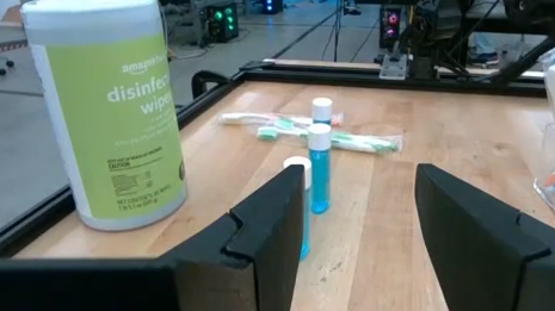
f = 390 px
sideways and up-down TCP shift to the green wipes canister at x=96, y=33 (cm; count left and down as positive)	(19.5, -0.7)
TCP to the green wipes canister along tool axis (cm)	21.6
